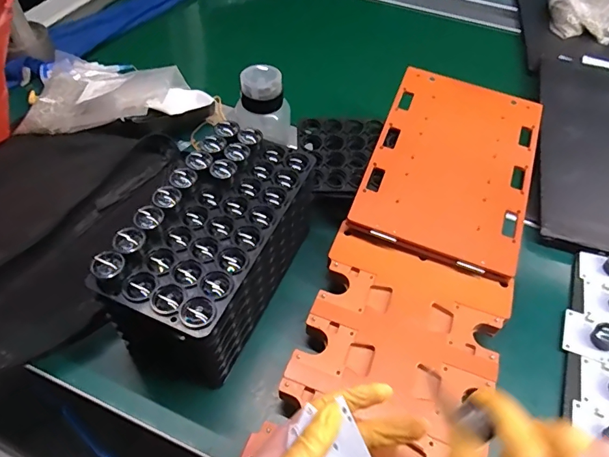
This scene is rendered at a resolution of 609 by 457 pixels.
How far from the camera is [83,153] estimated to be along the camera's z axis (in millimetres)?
480

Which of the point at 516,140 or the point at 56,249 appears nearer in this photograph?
the point at 56,249

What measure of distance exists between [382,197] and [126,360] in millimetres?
279

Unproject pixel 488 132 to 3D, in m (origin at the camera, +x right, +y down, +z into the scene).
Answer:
(0.201, -0.105, 0.480)

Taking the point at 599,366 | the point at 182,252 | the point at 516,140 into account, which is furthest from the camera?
the point at 516,140

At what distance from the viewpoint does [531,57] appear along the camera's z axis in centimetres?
68.0

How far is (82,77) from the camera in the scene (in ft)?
1.92

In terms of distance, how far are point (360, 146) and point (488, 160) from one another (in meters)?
0.14

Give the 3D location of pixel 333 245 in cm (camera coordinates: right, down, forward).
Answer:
(2.8, 1.7, 42.4)

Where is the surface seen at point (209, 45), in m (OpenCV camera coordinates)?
(-0.210, -0.402, 0.965)

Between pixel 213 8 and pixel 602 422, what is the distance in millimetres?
925

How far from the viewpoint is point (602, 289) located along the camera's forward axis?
436mm

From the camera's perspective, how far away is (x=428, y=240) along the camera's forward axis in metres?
0.41

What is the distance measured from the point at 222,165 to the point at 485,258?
0.25 meters

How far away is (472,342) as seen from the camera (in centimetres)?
37.1

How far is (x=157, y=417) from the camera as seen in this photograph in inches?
14.24

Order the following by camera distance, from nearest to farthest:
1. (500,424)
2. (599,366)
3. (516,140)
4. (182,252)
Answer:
(500,424) → (182,252) → (599,366) → (516,140)

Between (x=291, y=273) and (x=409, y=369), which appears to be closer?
(x=409, y=369)

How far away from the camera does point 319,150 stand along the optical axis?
0.47 metres

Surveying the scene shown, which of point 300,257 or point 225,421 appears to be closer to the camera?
point 225,421

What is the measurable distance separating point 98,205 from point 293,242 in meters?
0.20

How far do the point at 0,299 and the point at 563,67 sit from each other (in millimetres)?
771

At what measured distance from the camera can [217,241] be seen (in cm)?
33.8
